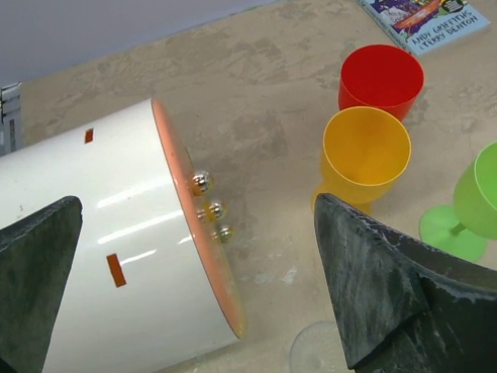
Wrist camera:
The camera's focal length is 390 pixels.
Prompt: how far do I still have to push forward to be even with the white cylinder
Response: 0.6 in

Prompt: Identify whether the white cylinder is left or right of the gripper in the image.
a) right
b) left
Response: b

